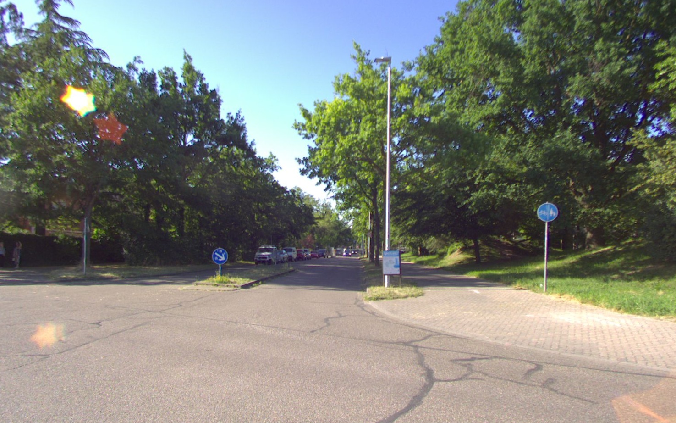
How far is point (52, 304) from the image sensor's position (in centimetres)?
1128

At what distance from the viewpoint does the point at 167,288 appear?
53.5 ft

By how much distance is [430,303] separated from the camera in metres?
13.4

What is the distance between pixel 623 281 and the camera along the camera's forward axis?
18.0 meters

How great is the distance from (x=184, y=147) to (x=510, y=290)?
28172 millimetres

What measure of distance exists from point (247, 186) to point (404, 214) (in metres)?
14.7

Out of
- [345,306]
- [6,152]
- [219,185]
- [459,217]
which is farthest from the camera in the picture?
[219,185]

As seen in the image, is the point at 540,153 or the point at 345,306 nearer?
the point at 345,306

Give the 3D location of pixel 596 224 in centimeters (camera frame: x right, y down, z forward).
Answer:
(1359, 69, 2503)

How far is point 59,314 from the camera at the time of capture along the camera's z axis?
9483 millimetres

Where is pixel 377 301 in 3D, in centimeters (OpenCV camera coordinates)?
(122, 273, 1423)

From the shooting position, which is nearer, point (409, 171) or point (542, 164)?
point (542, 164)

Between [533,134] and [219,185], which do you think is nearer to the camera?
[533,134]

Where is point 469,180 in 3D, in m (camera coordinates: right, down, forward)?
(8.03, -1.82, 28.91)

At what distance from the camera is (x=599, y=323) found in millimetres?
9436

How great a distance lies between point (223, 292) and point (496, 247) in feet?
103

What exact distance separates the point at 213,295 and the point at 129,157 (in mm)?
16299

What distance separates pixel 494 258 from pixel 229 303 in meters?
29.6

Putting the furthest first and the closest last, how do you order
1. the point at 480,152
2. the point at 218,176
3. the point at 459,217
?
1. the point at 218,176
2. the point at 459,217
3. the point at 480,152

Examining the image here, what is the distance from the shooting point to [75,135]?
21713 mm

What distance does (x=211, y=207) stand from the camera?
1281 inches

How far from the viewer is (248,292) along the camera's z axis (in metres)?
15.9

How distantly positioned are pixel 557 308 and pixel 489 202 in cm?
1485
